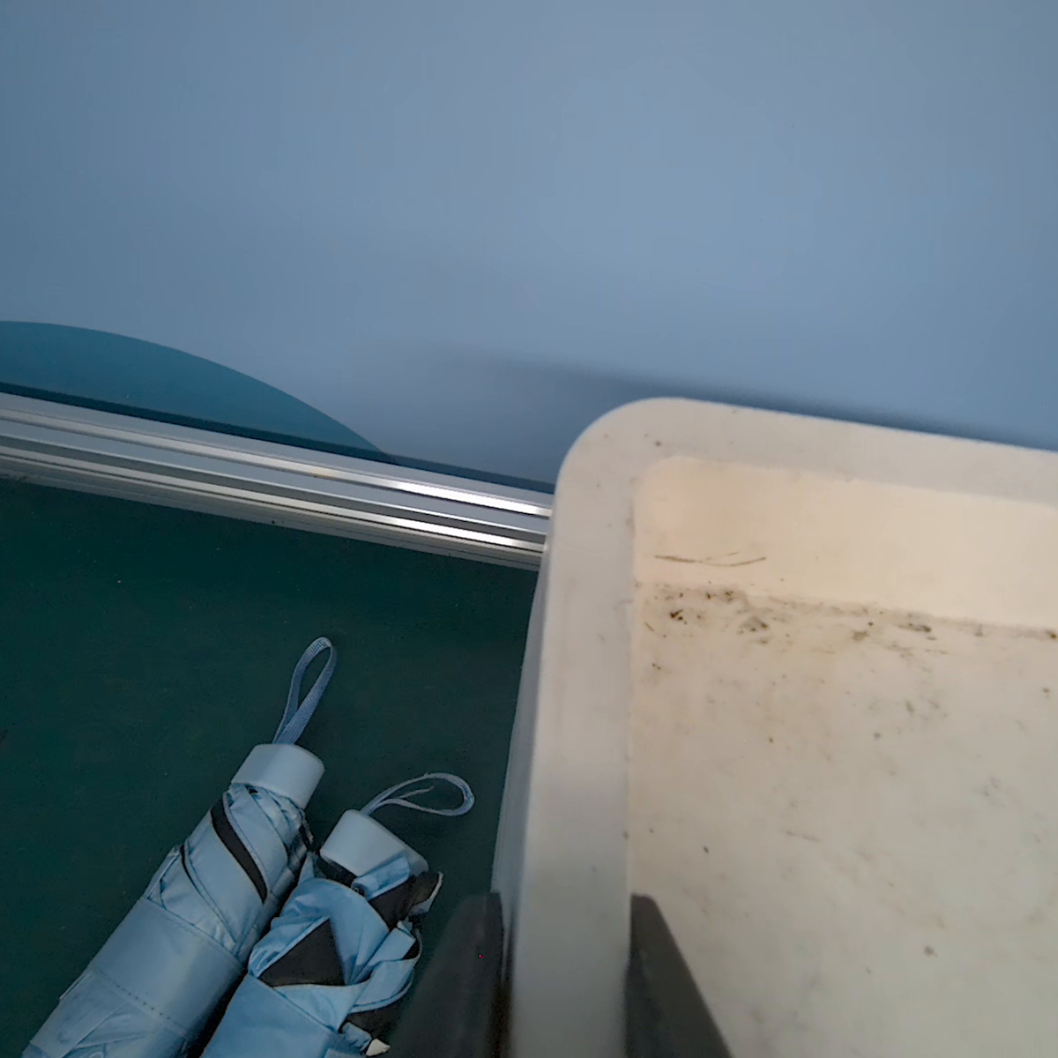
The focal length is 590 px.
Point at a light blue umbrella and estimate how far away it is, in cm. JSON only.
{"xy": [136, 1008], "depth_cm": 23.4}
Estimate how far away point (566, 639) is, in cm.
9.7
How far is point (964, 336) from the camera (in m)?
0.281
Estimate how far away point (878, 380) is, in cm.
30.5
